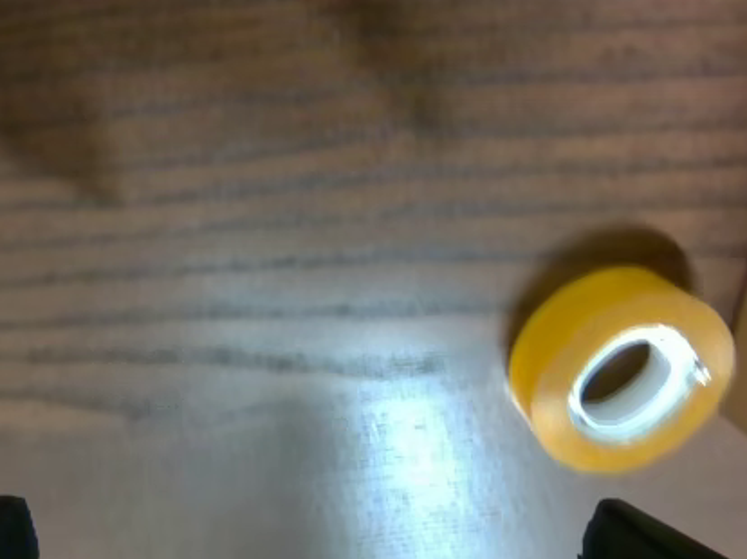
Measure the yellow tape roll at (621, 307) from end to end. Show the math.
Real size ~ 5.3 cm
Opposite edges: (540, 441), (693, 298)
Apparent size = sqrt((693 - 540)**2 + (441 - 298)**2) = 209 px
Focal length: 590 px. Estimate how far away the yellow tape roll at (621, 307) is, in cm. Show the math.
Distance from the camera = focal length * real size / apparent size = 590 * 5.3 / 209 = 15.0 cm
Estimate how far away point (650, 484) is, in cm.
19.5
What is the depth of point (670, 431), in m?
0.163
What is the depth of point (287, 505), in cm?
19.0
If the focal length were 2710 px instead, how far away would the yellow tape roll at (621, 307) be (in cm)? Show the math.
Distance from the camera = focal length * real size / apparent size = 2710 * 5.3 / 209 = 68.7 cm
